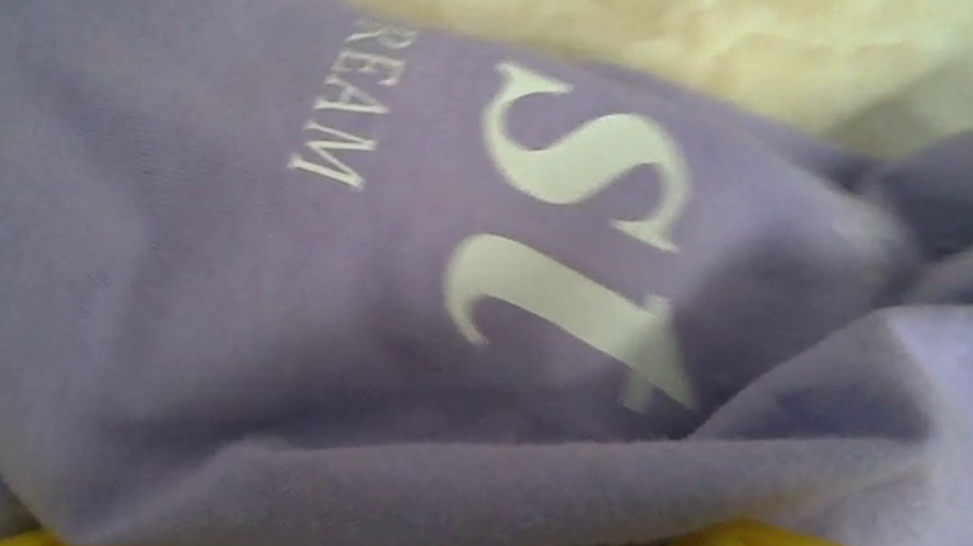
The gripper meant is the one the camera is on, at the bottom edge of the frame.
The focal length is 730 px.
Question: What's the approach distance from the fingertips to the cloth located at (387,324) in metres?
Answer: About 0.011 m

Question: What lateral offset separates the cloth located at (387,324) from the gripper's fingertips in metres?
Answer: Left 0.004 m

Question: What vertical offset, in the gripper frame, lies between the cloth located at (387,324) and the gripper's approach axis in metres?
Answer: Up 0.026 m

